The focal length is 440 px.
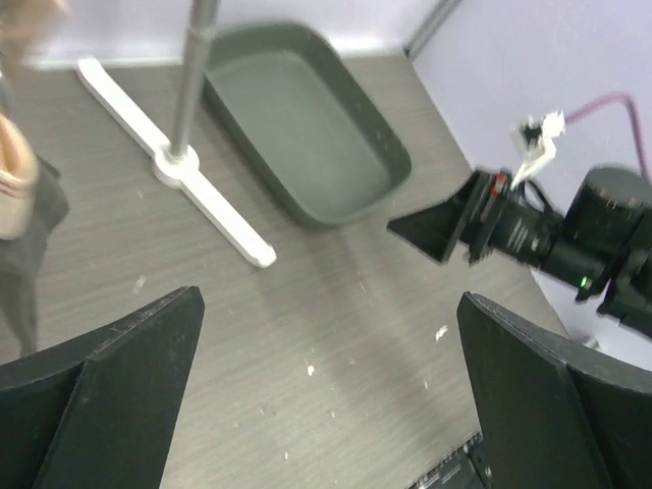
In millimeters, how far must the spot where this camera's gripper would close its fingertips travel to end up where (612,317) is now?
358

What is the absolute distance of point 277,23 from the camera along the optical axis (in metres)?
0.739

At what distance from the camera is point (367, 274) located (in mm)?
683

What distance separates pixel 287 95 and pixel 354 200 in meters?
0.216

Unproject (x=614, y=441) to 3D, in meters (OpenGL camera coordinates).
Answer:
(0.044, -0.030, -0.064)

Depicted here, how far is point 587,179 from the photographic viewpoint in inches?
14.46

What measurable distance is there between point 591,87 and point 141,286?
77.3cm

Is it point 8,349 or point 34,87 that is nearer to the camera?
point 8,349

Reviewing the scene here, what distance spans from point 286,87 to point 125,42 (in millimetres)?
256

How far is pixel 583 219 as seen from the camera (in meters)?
0.373

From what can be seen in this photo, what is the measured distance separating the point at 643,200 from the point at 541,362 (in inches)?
13.55

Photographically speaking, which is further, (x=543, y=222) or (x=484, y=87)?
(x=484, y=87)

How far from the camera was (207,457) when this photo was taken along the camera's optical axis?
492 millimetres

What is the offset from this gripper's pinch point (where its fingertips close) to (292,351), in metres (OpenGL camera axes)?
(-0.044, -0.124, -0.434)

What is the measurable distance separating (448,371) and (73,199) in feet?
1.889

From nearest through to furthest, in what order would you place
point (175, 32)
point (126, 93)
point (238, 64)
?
point (126, 93) → point (175, 32) → point (238, 64)

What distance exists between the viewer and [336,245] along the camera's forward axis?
2.237 ft

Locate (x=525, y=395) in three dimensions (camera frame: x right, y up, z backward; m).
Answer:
(0.044, -0.033, -0.095)

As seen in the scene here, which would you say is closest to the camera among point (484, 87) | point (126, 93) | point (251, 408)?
point (251, 408)

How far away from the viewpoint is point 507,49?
0.835m

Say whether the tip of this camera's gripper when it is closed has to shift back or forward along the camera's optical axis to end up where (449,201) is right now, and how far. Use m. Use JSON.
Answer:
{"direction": "forward", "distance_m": 0.277}

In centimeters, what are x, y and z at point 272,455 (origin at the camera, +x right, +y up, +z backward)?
(-6.3, -25.1, -52.1)

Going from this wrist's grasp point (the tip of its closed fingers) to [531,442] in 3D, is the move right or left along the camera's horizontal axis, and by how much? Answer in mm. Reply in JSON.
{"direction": "right", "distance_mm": 43}

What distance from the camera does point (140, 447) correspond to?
103 millimetres

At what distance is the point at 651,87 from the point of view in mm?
666

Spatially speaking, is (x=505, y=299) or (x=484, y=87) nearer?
(x=505, y=299)

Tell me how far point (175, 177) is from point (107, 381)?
0.536 meters
